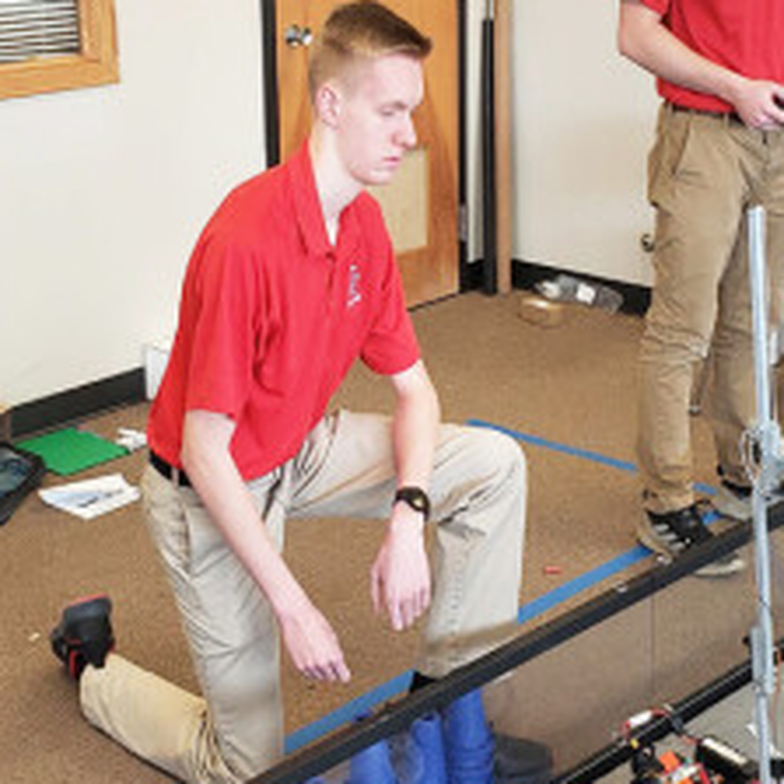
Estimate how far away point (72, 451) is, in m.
4.86
